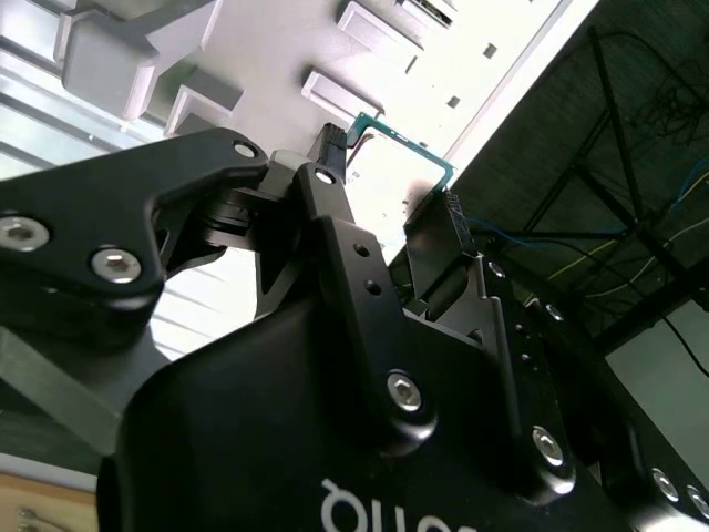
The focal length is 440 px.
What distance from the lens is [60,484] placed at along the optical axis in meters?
0.935

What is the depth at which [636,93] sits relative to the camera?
1125 mm

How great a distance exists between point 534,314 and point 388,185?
2.52 inches

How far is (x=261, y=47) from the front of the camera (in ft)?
0.937

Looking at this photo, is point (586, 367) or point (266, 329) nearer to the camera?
point (266, 329)

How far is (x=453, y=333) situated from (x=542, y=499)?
3.7 cm

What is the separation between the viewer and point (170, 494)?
4.9 centimetres

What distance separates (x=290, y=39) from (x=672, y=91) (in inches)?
49.25

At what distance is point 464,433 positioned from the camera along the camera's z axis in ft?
0.250

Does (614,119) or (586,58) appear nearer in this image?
(614,119)

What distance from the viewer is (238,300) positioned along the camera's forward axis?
1.411ft

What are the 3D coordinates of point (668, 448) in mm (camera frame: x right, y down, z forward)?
(71, 41, 97)

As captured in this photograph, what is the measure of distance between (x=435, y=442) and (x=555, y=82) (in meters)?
1.249

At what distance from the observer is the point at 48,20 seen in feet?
0.916

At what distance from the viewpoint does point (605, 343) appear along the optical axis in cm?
123.7

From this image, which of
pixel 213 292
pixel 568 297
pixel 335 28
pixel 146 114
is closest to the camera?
pixel 335 28

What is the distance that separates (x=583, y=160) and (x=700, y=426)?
0.740m

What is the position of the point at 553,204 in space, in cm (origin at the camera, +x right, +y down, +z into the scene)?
(59.6, -17.8, 129.6)

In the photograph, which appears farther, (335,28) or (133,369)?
(335,28)

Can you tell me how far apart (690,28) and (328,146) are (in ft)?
4.352

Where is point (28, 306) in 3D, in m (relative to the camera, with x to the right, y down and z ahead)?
(-0.044, 0.006, 0.058)

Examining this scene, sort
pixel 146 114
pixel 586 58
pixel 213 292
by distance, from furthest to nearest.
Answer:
1. pixel 586 58
2. pixel 213 292
3. pixel 146 114

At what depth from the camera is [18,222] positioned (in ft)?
0.201
